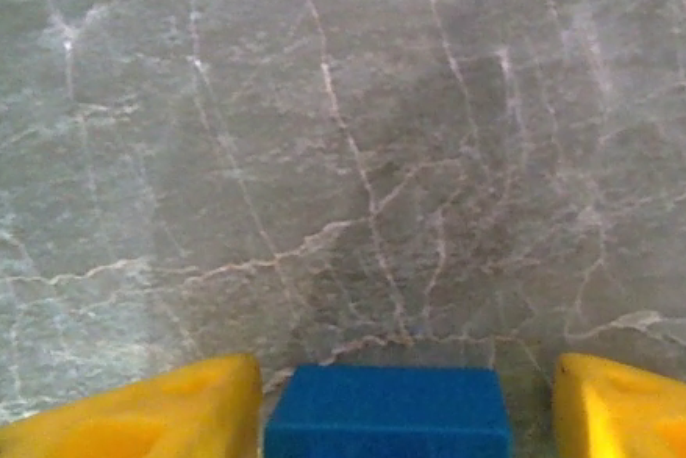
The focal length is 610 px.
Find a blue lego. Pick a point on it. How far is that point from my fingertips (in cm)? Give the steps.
Where the fingertips would meet: pixel (408, 384), depth ≈ 9.3 cm
Blue lego: pixel (374, 449), depth ≈ 7.6 cm
Ahead = object depth − fingertip depth = 7.6 − 9.3 = -1.7 cm
Right of the fingertips ≈ -0.4 cm
Down from the fingertips ≈ 0.2 cm
Straight-line distance = √(ahead² + right² + down²) = √((-1.7)² + (-0.4)² + 0.2²) = 1.8 cm
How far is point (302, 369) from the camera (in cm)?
9.3
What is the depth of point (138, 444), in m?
0.071
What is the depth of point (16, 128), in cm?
9.5
